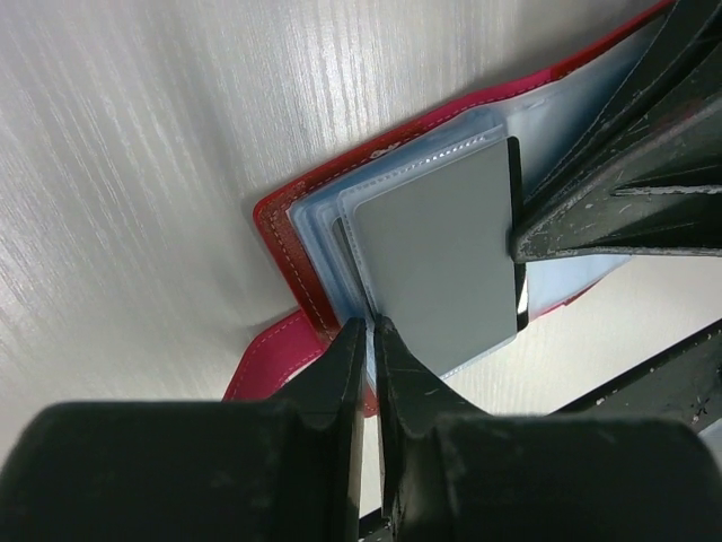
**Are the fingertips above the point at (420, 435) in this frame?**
yes

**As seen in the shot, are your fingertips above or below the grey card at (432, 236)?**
below

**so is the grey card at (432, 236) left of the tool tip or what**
no

